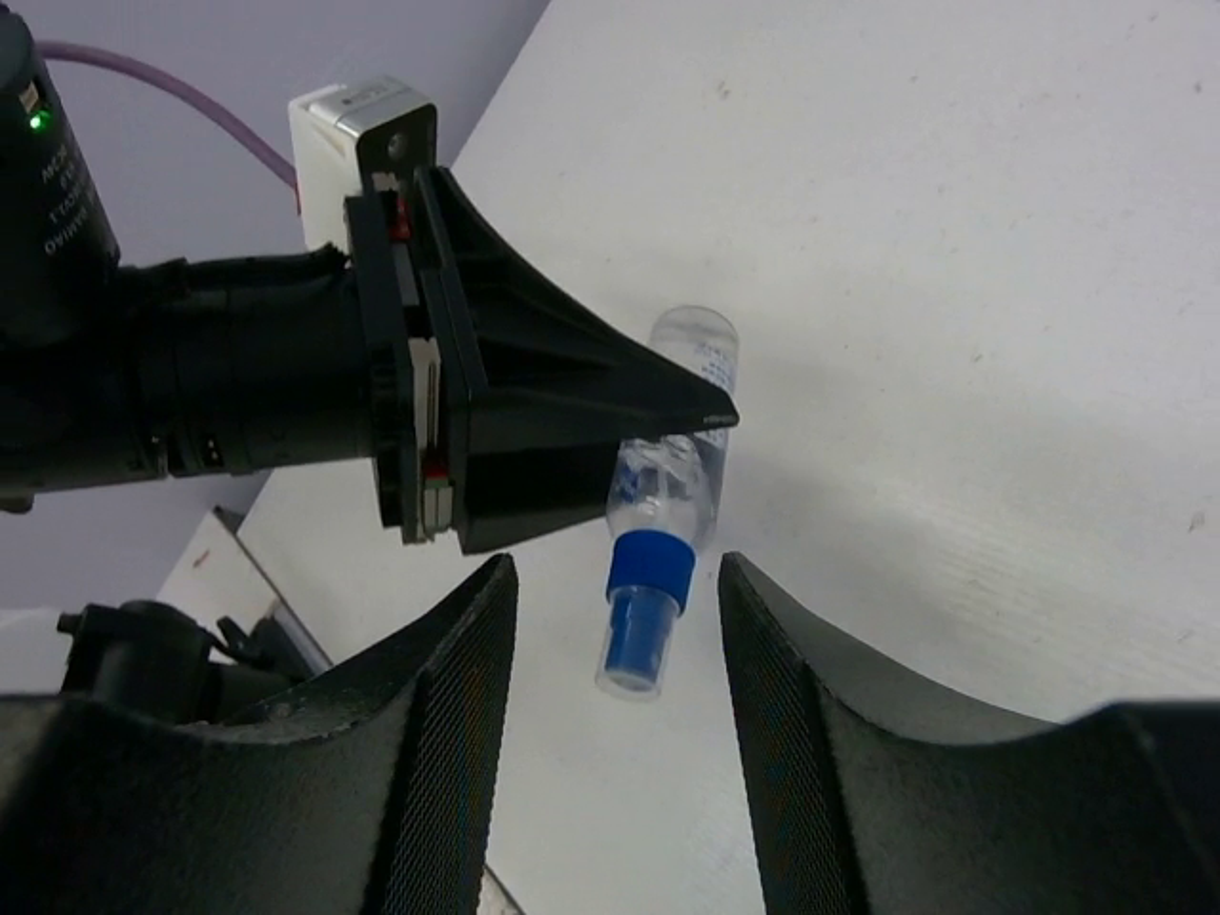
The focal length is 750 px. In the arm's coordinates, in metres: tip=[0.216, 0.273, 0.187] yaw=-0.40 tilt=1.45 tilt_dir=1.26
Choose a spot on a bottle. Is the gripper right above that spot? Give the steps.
Bottle: at (662, 500)
Spot straight below the gripper: (916, 717)
Gap right in the image ≈ -0.020 m
Gap up in the image ≈ 0.040 m
Image right, in the arm's axes = (cos(yaw), sin(yaw)) = (cos(-0.40), sin(-0.40)) = (0.921, -0.389)
Image up, in the arm's axes = (-sin(yaw), cos(yaw)) = (0.389, 0.921)
Move = gap right × image right + gap up × image up = -0.020 × (0.921, -0.389) + 0.040 × (0.389, 0.921) = (-0.003, 0.045) m
Target = tip + move = (0.216, 0.273) + (-0.003, 0.045) = (0.213, 0.318) m
Distance to move = √((-0.003)² + 0.045²) = 0.045 m
Lined up (within 0.02 m)? 0.045 ≥ 0.02, so no
